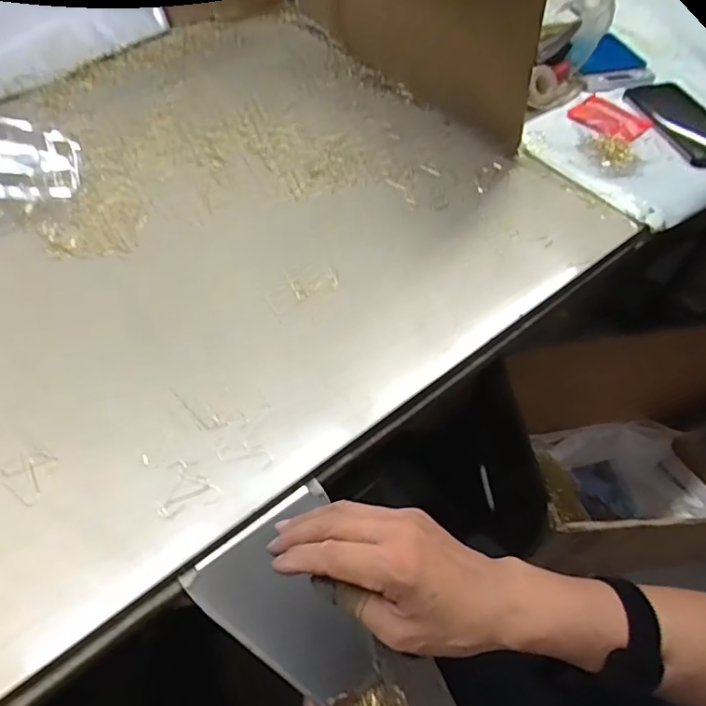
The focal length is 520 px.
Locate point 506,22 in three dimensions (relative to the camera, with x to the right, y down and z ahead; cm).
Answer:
(16.0, -34.5, 54.7)

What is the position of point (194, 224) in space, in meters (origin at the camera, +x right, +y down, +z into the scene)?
(-0.173, -0.140, 0.569)

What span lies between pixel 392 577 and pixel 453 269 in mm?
341

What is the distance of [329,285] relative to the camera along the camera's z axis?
1.690ft

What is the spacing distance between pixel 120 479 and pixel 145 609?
0.314 ft

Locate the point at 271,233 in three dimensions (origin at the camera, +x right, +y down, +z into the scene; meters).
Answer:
(-0.086, -0.126, 0.552)

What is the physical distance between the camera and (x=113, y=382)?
449 mm

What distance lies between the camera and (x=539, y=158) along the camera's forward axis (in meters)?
0.630

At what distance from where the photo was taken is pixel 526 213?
584 millimetres

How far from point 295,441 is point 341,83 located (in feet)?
1.822

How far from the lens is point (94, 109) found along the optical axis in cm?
71.1

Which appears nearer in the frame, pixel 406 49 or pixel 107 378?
pixel 107 378

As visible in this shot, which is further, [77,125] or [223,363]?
[77,125]

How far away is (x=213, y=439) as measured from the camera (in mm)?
421

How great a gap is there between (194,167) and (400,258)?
0.284 metres

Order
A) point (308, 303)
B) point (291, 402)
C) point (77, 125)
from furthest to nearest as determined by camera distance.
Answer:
point (77, 125), point (308, 303), point (291, 402)

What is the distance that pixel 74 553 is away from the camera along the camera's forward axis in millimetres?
371

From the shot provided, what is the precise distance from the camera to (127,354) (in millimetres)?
464

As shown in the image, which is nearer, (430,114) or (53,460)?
(53,460)

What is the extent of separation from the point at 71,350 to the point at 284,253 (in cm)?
21.7

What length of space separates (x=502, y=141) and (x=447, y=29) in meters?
0.153

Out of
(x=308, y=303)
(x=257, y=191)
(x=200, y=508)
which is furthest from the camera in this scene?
(x=257, y=191)

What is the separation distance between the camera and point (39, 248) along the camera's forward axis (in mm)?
552
